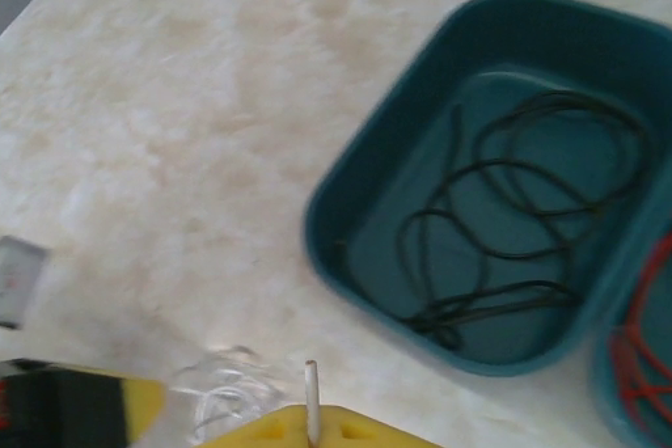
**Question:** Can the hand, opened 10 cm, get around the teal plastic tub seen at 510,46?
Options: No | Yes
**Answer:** No

